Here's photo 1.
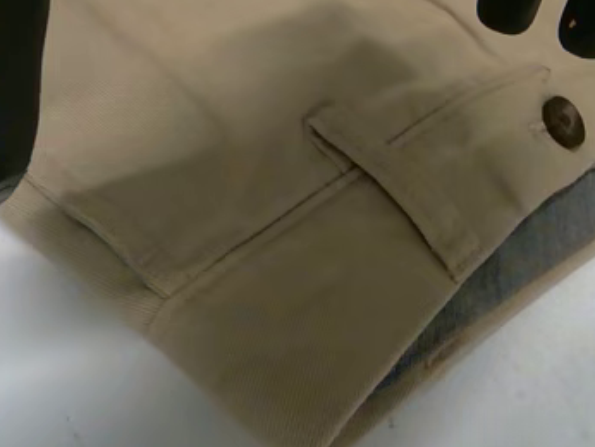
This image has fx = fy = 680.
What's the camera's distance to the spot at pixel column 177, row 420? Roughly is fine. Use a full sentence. Relative to the camera, the spot at pixel column 177, row 420 sits at a depth of 138 millimetres.
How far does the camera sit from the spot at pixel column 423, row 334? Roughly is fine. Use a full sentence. The distance from the camera to the spot at pixel column 423, row 334 comes out to 166 millimetres.
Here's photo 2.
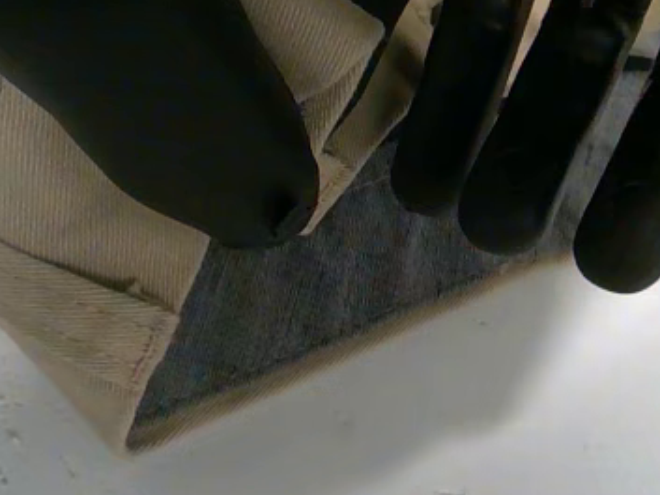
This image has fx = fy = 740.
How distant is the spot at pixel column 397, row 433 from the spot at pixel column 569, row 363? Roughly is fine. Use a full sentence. A straight line from the spot at pixel column 569, row 363 to the spot at pixel column 397, row 433 would be 47 millimetres long.
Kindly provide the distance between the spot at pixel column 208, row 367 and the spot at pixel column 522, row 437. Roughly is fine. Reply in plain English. Straight-line distance, the spot at pixel column 208, row 367 to the spot at pixel column 522, row 437: 66 millimetres.
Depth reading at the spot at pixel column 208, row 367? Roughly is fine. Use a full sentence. Judging by eye, the spot at pixel column 208, row 367 is 138 millimetres from the camera.
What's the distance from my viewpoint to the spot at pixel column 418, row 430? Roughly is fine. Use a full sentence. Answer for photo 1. From the lens, the spot at pixel column 418, row 430 is about 152 millimetres away.
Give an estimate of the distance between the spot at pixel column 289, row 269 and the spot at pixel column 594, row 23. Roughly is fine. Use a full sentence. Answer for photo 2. A string stretched from the spot at pixel column 289, row 269 to the spot at pixel column 594, row 23 would measure 75 millimetres.
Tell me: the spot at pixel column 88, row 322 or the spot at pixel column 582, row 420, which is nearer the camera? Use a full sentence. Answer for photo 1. Looking at the spot at pixel column 88, row 322 and the spot at pixel column 582, row 420, the camera sits closer to the spot at pixel column 88, row 322.
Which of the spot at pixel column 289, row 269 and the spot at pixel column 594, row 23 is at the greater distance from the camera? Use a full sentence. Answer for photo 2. Of the two, the spot at pixel column 289, row 269 and the spot at pixel column 594, row 23, the farther is the spot at pixel column 289, row 269.
